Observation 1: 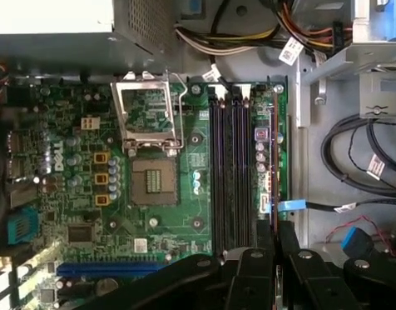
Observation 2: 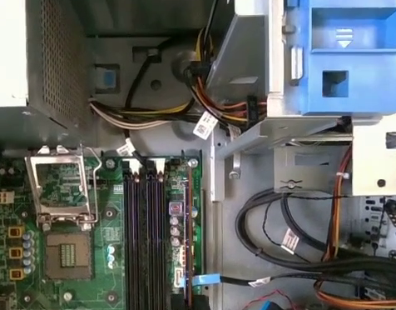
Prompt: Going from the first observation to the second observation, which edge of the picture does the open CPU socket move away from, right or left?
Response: right

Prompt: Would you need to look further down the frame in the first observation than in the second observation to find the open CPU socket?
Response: no

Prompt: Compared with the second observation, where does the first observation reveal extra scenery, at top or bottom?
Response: bottom

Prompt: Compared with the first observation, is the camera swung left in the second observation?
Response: no

